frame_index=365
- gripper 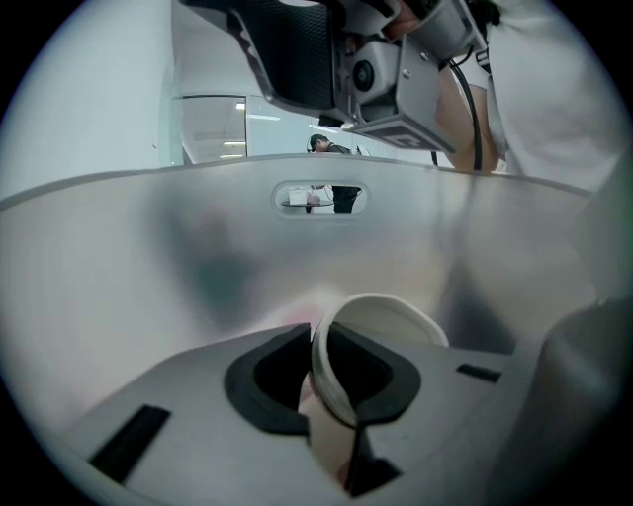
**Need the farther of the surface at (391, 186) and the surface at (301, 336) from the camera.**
the surface at (391, 186)

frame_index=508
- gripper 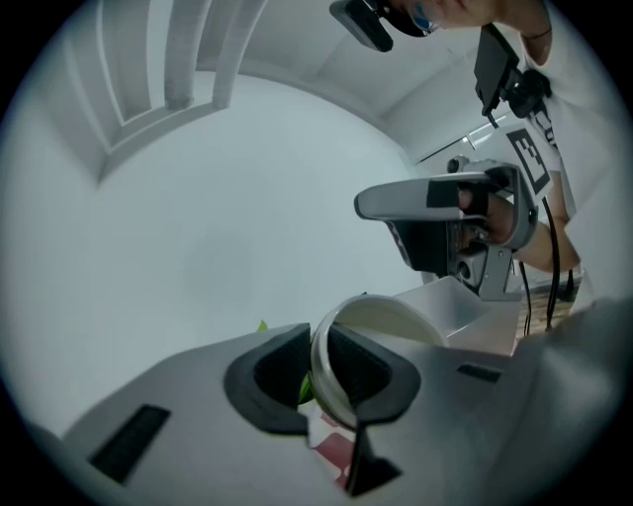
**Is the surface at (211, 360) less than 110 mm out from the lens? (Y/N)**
Y

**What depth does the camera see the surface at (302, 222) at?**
562 mm

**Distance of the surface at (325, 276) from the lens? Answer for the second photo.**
561 mm

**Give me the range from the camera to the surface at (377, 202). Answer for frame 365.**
124 mm

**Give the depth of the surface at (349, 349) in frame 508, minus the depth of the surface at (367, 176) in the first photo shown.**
-30 mm

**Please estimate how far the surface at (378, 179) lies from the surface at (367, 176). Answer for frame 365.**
10 mm

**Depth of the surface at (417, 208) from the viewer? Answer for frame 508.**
87 mm

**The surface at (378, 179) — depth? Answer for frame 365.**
115 mm

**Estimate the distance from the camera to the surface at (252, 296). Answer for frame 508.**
419 mm

